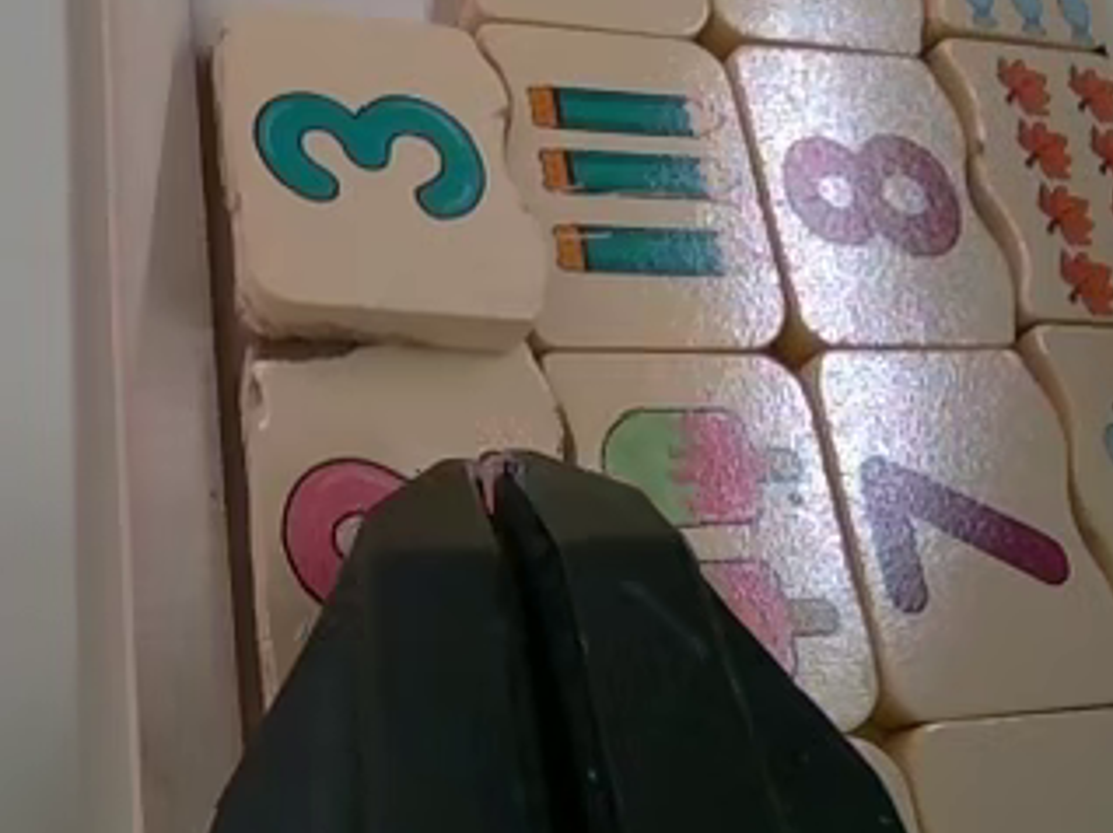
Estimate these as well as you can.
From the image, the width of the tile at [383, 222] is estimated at 3 cm.
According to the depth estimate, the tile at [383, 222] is 12 cm from the camera.
